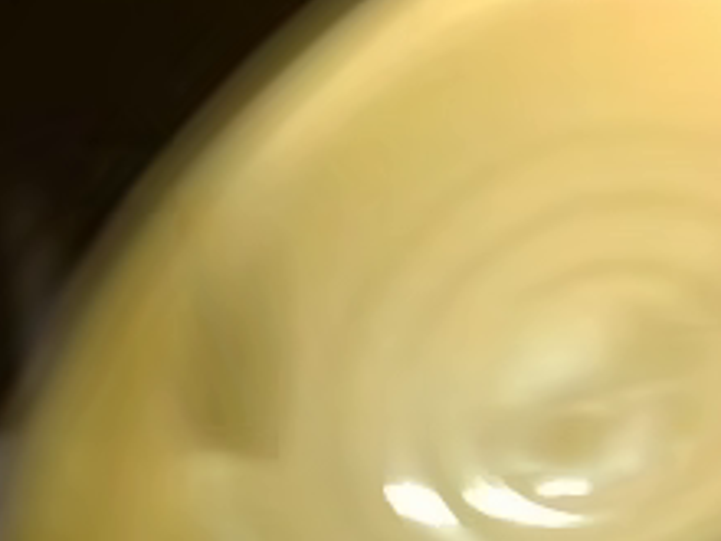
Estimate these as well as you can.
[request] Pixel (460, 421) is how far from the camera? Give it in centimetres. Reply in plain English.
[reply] 11.3 cm or so.
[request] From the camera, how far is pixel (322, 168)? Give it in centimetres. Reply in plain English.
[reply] 10.1 cm, roughly.
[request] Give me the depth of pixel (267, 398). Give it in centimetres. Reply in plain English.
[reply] About 10.8 cm from the camera.
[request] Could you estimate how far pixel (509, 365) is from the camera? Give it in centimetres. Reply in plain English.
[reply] The depth is 11.2 cm.
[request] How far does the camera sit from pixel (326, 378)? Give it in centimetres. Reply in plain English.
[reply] Estimated at 10.8 cm.
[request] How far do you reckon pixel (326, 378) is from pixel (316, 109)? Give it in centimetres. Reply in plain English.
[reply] approx 2.7 cm
